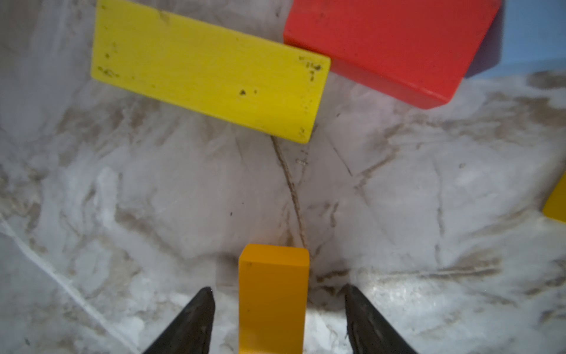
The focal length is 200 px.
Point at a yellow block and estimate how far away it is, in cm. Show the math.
Pixel: (248, 80)
Edge pixels: (94, 38), (319, 101)
Size in the image = sqrt((319 - 94)^2 + (101 - 38)^2) = 234 px
Physical size ≈ 9.2 cm
Depth = focal length * physical size / size in the image = 200 * 9.2 / 234 = 7.9 cm
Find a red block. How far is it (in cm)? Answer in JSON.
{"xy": [404, 47], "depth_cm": 6.8}
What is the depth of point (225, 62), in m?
0.075
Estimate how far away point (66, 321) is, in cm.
12.1
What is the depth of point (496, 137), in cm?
8.1
